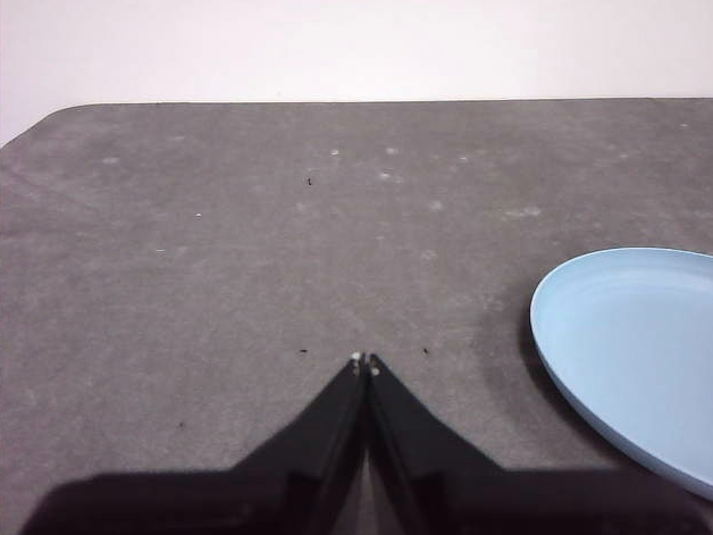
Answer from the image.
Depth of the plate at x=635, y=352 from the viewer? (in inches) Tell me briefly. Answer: Maybe 11.7 inches.
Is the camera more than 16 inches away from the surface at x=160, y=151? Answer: Yes
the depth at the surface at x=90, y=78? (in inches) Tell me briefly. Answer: It's 27.5 inches away.
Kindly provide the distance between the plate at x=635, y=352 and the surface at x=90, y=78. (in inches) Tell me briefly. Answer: Close to 28.4 inches.
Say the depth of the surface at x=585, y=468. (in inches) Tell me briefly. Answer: The surface at x=585, y=468 sits about 9.4 inches away.
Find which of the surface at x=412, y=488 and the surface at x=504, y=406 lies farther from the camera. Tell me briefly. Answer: The surface at x=504, y=406, I'd say.
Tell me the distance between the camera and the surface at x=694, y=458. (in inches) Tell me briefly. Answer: It's 9.4 inches away.
